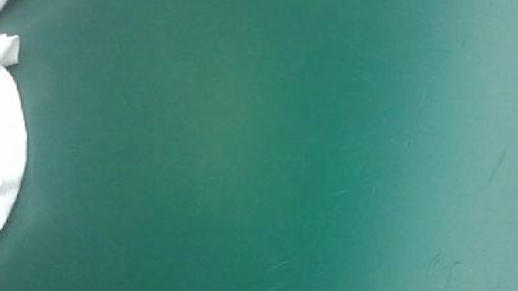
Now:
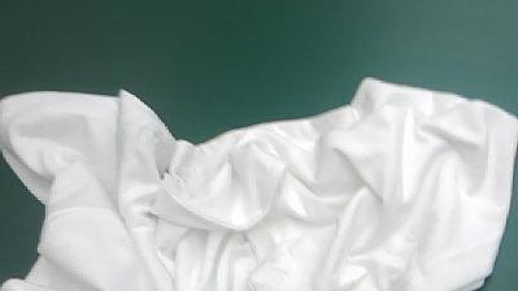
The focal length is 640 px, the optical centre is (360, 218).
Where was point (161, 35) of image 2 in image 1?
[281, 28]
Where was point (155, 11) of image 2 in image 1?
[276, 6]
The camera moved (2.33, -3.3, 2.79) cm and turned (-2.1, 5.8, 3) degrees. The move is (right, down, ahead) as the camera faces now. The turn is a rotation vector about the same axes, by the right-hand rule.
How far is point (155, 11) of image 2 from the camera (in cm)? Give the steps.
Match in image 1: (276, 6)
Lens distortion: small
Without the rotation = (276, 6) rotated by (2.1, -5.8, -3) degrees = (195, -18)
Shift in x = 195 - 155 = 40 px
Pixels from centre = 195 - 360 = -165 px
Depth = (focal length * move right - pixels from centre * move ahead) / shift = (640 * 2.33 - (-165) * 2.79) / 40 = (1491.2 - (-460.35)) / 40 = 1951.55 / 40 = 48.8 cm
